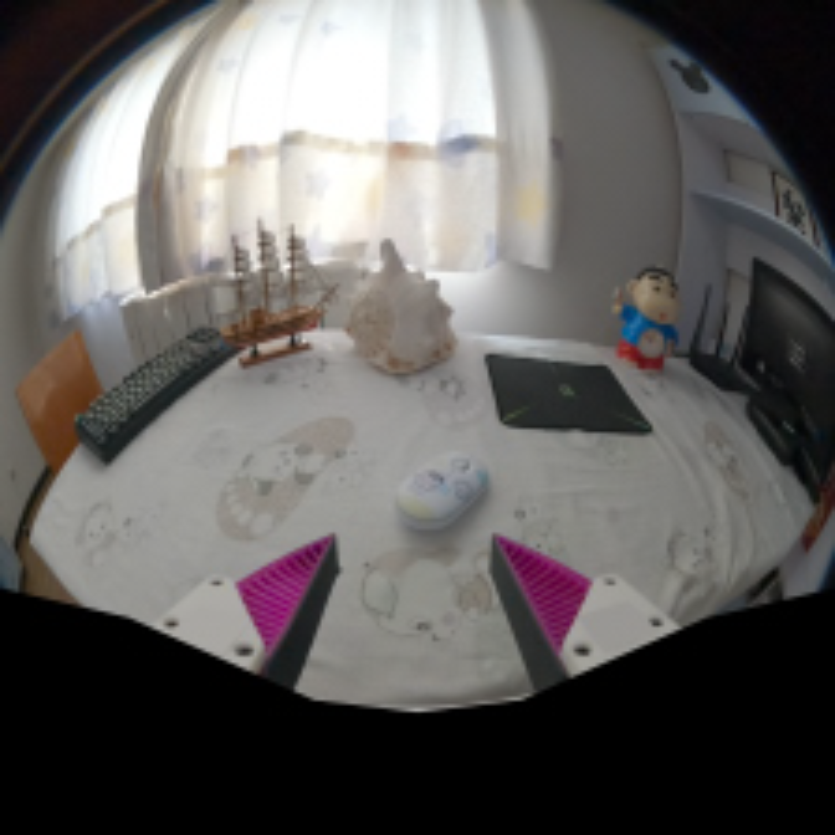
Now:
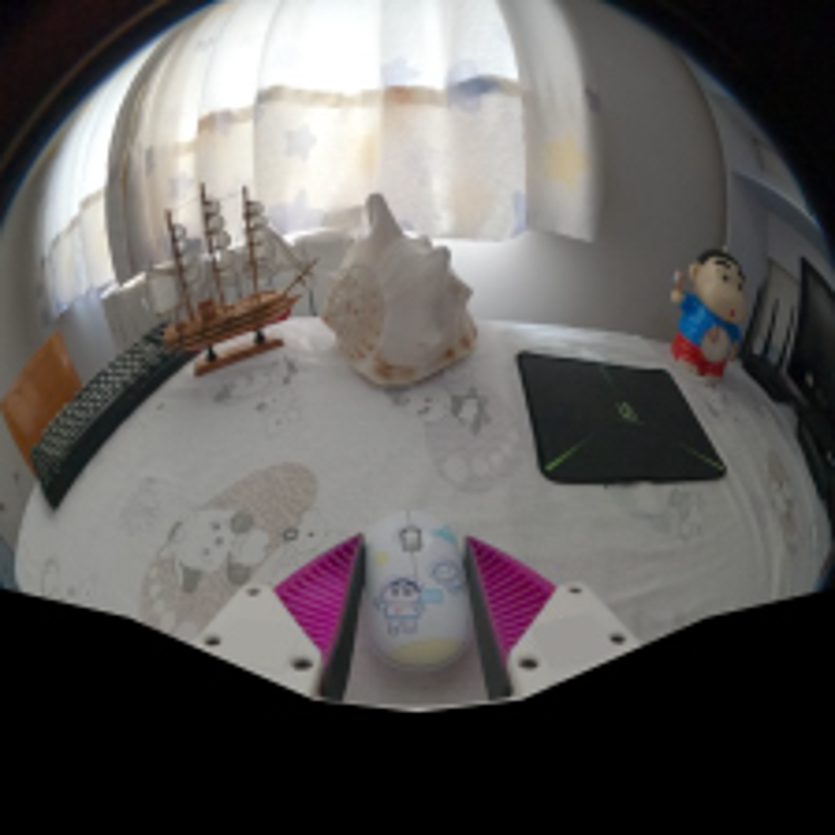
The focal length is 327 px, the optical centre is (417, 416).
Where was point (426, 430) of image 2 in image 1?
[424, 398]
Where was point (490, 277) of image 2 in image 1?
[467, 301]
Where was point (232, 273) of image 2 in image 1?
[278, 289]
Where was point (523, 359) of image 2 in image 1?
[490, 358]
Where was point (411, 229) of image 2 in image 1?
[408, 262]
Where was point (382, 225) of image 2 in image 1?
[391, 262]
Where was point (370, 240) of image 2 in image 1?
[383, 272]
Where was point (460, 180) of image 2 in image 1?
[445, 224]
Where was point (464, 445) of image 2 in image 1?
[449, 406]
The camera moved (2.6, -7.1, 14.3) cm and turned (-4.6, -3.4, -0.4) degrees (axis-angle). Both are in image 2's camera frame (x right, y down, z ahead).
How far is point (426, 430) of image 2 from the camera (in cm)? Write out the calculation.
Same point in image 1: (424, 398)
Lens distortion: small
With the camera's turn undone = (424, 398) rotated by (4.6, 3.4, 0.4) degrees = (444, 372)
Shift in y = 372 - 430 = -58 px
Pixels from centre = 372 - 416 = -44 px
Depth = (focal length * move down - pixels from centre * move ahead) / shift = (327 * (-7.1) - (-44) * 14.3) / (-58) = (-2321.7 - (-629.2)) / (-58) = -1692.5 / (-58) = 29.2 cm
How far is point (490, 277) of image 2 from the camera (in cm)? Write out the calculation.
Same point in image 1: (467, 301)
Lens distortion: too large to triangulate
Estimated depth ≈ 64.1 cm
